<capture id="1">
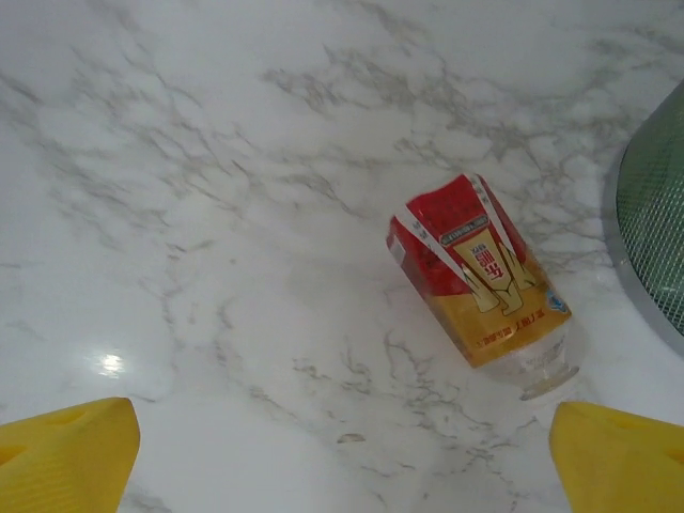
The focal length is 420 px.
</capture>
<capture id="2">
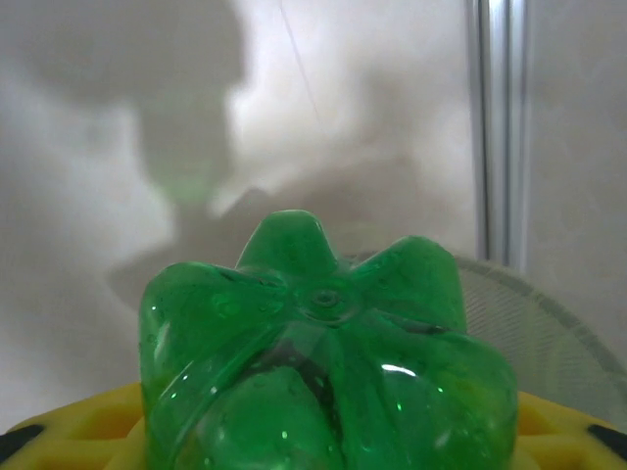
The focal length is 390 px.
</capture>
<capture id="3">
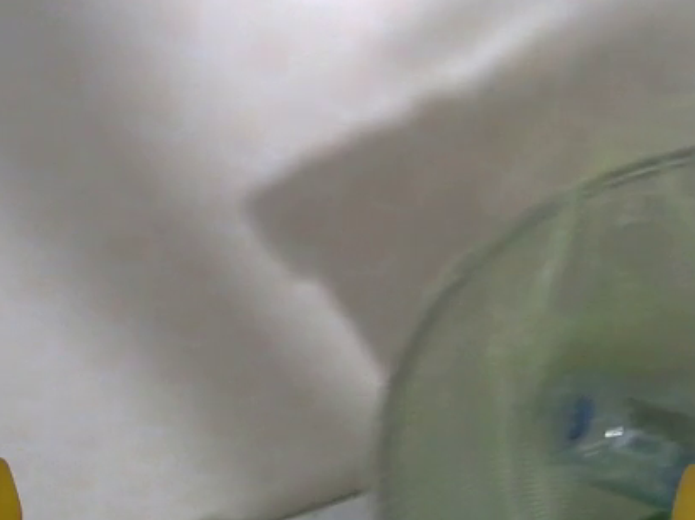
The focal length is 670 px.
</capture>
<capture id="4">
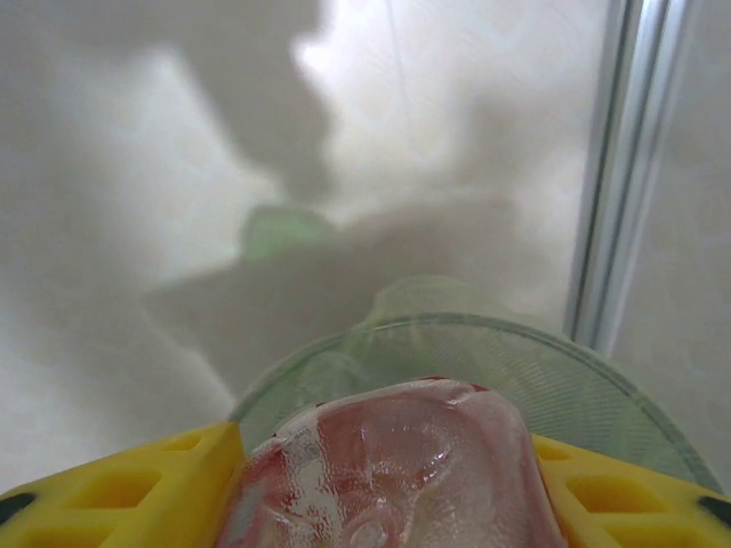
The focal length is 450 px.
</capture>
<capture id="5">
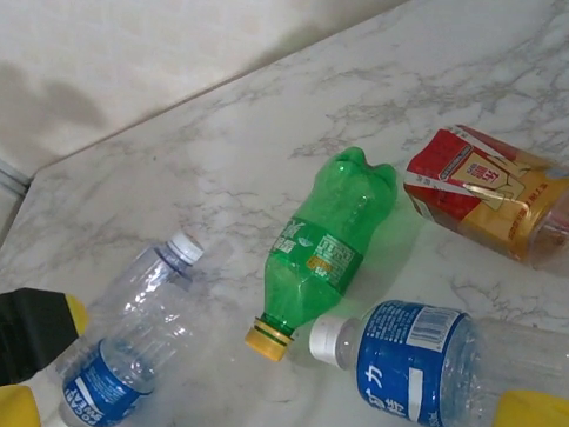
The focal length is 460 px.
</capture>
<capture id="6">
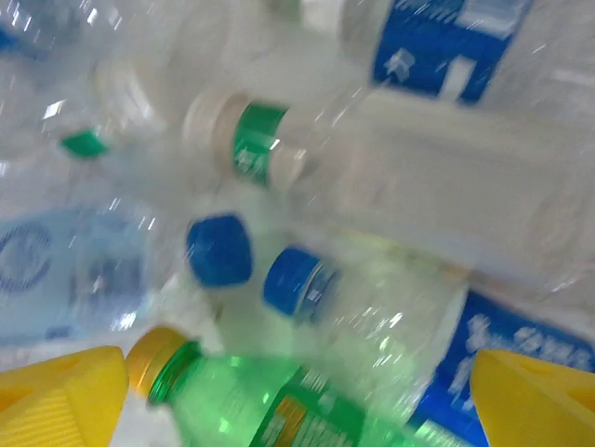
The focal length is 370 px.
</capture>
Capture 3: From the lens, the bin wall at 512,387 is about 31.1cm away.
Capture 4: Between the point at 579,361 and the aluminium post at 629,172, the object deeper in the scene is the aluminium post at 629,172.
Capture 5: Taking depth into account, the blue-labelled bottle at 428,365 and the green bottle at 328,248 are 10.8cm apart.
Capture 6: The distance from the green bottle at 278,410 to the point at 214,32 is 20.5cm.
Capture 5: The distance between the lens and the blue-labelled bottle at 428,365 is 22.6cm.
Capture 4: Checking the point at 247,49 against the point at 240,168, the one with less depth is the point at 247,49.
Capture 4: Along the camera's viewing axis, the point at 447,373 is 33.3cm out.
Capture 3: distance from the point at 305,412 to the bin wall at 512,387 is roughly 23.1cm
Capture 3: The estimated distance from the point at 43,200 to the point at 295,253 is 14.7cm.
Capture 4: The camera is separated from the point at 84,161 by 29.3cm.
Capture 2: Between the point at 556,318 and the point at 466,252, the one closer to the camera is the point at 556,318.
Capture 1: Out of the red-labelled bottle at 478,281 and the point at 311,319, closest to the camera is the red-labelled bottle at 478,281.
